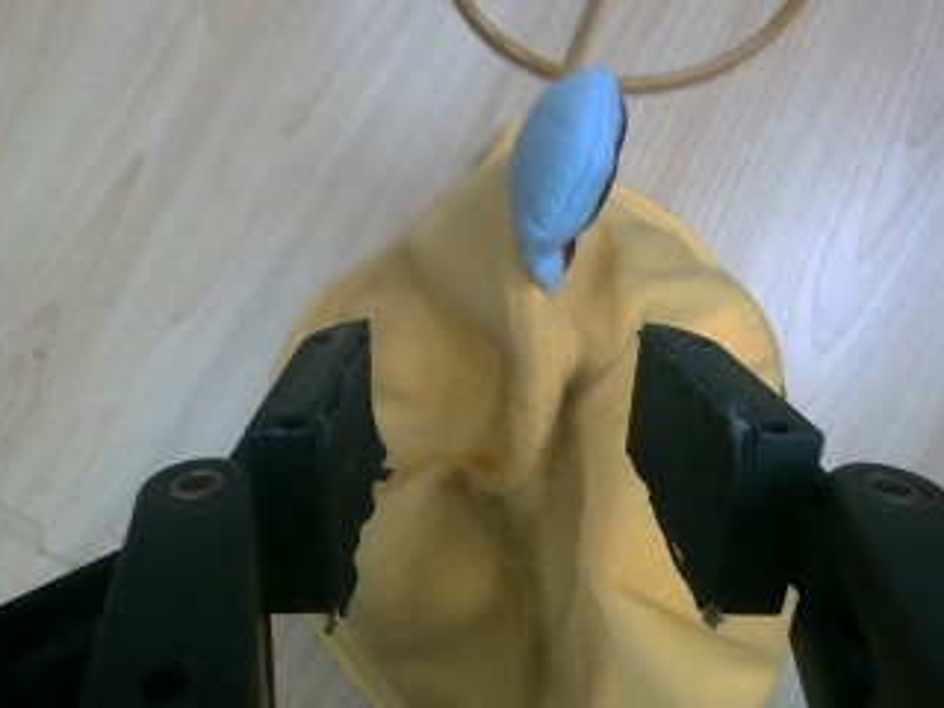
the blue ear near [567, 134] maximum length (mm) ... 33
